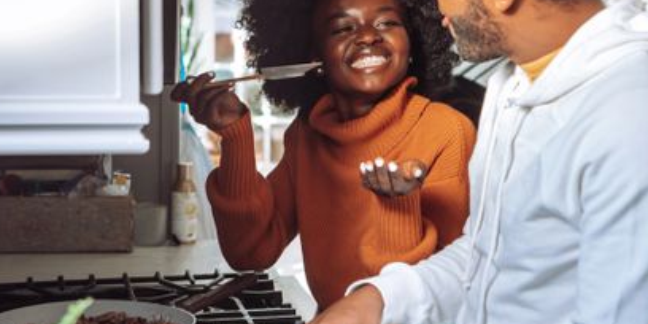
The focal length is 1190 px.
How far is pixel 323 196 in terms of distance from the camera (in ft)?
8.10

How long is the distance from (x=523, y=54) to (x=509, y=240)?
24 cm

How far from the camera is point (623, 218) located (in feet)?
3.97

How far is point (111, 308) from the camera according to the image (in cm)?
221

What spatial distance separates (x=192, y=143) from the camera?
329 cm

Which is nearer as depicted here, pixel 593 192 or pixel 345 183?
pixel 593 192

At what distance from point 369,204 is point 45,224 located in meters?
1.08

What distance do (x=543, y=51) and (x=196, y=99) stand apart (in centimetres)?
106

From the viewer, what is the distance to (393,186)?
220 cm

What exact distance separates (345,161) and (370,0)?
1.09 feet

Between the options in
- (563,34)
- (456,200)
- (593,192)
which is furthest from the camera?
(456,200)

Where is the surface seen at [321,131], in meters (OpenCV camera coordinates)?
(0.00, -0.06, 2.47)

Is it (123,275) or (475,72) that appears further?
(475,72)

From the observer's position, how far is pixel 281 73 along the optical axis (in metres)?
2.44

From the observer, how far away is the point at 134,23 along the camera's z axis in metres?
1.38

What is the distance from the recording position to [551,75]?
1401mm

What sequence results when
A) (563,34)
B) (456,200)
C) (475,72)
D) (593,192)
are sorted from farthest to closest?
(475,72)
(456,200)
(563,34)
(593,192)

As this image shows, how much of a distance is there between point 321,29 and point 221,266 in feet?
2.37

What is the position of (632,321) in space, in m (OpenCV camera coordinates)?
(0.32, 0.16, 1.23)

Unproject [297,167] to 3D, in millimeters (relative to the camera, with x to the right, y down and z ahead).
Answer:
(-55, 12, 2524)

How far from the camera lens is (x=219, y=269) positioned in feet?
9.50

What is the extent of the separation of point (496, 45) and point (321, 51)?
3.36ft
